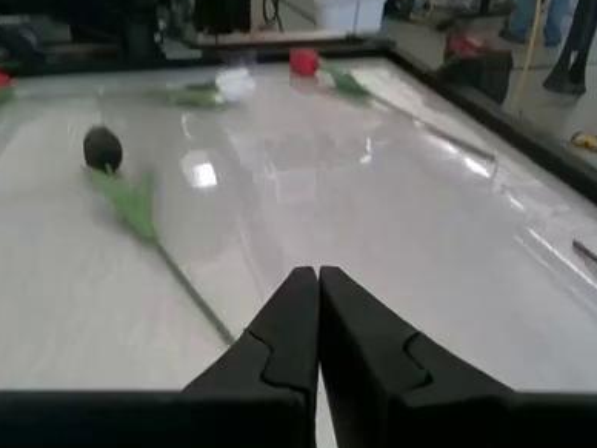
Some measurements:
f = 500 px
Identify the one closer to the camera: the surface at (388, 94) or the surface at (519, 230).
The surface at (519, 230).
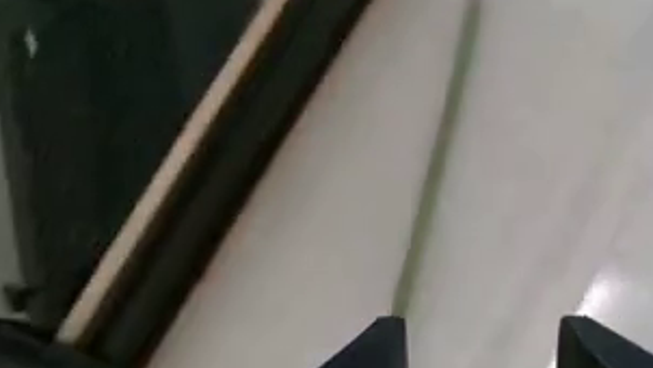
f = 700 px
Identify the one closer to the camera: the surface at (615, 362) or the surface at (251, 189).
The surface at (615, 362).
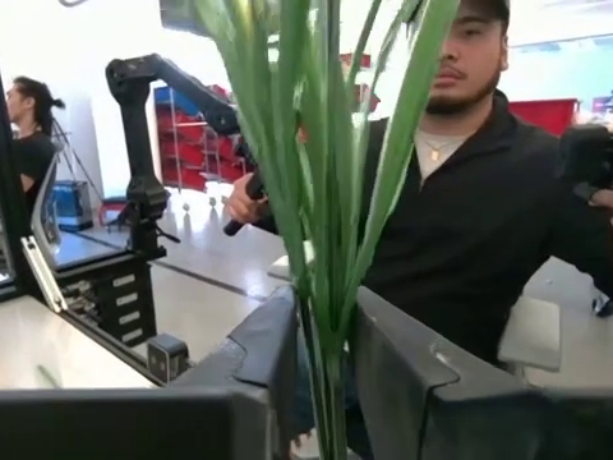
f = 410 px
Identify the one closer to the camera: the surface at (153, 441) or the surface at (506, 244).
The surface at (153, 441).
